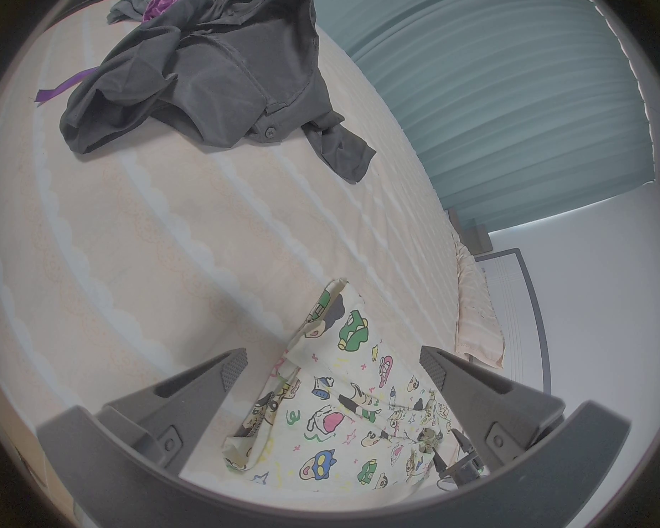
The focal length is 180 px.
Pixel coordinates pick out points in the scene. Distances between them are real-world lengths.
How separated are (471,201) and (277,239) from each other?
67.79 inches

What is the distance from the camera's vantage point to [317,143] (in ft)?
0.830

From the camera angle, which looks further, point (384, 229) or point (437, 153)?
point (437, 153)

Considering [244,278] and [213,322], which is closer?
[213,322]

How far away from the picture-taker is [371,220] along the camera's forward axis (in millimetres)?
322

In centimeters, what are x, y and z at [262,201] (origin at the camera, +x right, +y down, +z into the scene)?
(-7.0, -6.4, 18.0)

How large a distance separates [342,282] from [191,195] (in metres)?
0.185

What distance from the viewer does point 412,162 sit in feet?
2.434

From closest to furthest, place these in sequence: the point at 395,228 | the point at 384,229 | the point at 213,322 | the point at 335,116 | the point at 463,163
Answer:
the point at 213,322
the point at 335,116
the point at 384,229
the point at 395,228
the point at 463,163

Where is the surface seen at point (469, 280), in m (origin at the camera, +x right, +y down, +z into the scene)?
(0.722, 0.085, 0.814)

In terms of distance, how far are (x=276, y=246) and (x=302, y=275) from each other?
0.134ft

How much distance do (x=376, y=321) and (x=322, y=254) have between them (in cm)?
13.5

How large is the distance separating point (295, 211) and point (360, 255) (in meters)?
0.119

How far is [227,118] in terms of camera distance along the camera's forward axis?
0.131 metres

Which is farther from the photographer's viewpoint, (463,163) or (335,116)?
(463,163)

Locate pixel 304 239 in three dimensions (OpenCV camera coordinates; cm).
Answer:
(-2.9, -2.8, 20.8)

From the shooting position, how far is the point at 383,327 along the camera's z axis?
28.0cm

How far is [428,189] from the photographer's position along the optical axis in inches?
33.03

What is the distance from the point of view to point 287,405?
5.44 inches

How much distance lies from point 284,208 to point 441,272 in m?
0.623

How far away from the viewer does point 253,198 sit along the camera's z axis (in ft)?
0.567

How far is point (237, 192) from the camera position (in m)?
0.161

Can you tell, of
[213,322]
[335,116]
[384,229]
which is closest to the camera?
[213,322]
